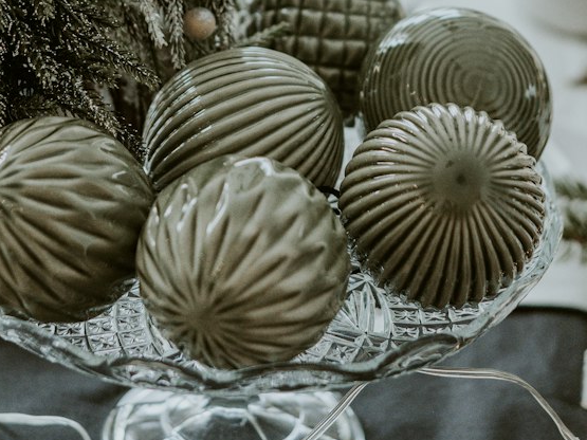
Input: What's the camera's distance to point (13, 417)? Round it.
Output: 39in
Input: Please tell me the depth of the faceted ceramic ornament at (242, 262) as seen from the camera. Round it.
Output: 33in
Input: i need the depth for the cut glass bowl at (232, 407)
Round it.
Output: 40in
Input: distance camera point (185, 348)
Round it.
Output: 34in
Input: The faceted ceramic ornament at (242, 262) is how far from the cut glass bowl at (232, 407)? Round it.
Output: 8in
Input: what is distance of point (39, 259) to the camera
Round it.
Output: 34in
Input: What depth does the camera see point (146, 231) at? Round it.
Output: 34in
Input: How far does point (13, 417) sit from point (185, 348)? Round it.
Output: 7in
